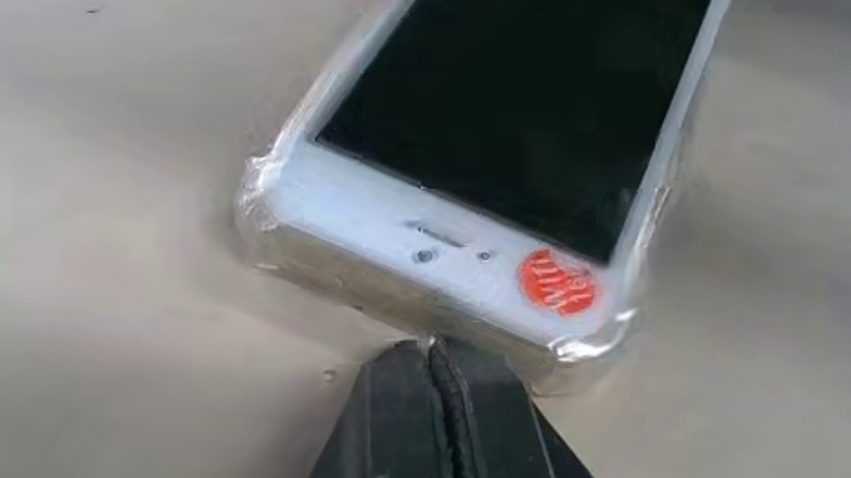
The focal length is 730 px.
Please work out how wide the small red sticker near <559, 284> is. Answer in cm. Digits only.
1.1
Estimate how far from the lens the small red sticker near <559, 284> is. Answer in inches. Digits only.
4.1
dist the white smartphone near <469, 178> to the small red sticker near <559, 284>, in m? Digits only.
0.022
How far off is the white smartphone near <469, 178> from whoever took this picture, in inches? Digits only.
4.4
